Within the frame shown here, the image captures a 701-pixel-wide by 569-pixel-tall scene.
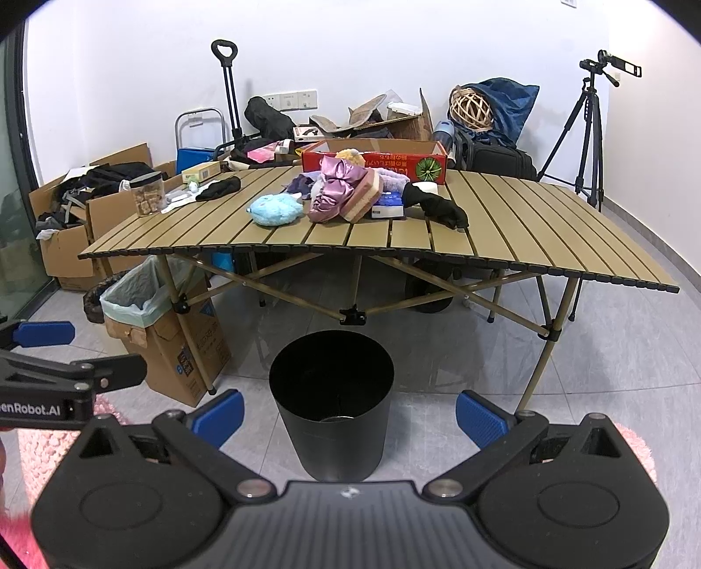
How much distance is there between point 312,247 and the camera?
44.0 centimetres

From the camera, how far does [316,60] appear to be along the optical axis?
109.8 cm

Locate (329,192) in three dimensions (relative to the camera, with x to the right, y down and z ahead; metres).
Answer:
(-0.034, -0.184, 0.458)

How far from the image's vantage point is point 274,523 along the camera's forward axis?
0.046 meters

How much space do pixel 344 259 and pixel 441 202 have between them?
990 mm

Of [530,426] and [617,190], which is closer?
[530,426]

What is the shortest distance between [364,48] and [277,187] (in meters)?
0.944

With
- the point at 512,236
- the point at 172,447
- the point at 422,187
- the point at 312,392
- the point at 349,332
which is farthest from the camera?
the point at 312,392

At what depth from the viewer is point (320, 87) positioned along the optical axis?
1.182 metres

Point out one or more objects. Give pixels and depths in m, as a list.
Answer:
- purple satin cloth (335,191): 0.462 m
- empty black bin (331,394): 0.731 m
- black glove (438,206): 0.469 m
- light-blue plush (276,209): 0.484 m

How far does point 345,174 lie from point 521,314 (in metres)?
0.906

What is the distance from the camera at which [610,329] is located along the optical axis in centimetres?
98.7

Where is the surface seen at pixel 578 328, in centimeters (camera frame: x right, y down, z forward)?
(84.7, 4.6, 100.6)

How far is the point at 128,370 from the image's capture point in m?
0.150

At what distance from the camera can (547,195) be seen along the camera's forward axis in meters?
0.670

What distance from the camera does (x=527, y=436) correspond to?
71mm

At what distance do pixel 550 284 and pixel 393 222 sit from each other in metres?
1.093

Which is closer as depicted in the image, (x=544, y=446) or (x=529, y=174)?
(x=544, y=446)
